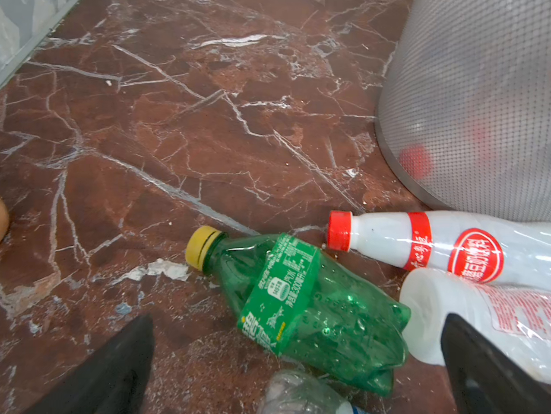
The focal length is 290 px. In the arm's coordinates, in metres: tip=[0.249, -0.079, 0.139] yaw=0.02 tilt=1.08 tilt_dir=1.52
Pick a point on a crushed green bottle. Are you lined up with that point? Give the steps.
Crushed green bottle: pixel (308, 304)
Spot straight below the gripper: (269, 362)
Offset right in the picture ≈ 0.022 m
Offset up in the picture ≈ 0.029 m
Picture right, in the arm's axes = (cos(yaw), sin(yaw)) = (cos(0.02), sin(0.02)) = (1.000, 0.020)
Picture up, in the arm's axes = (-sin(yaw), cos(yaw)) = (-0.020, 1.000)
Move = offset right · picture right + offset up · picture up = 0.022 · (1.000, 0.020) + 0.029 · (-0.020, 1.000) = (0.021, 0.029) m
Target = tip + move = (0.249, -0.079) + (0.021, 0.029) = (0.270, -0.050) m
Distance to move = √(0.021² + 0.029²) = 0.036 m
Lined up (within 0.02 m)? 0.036 ≥ 0.02, so no
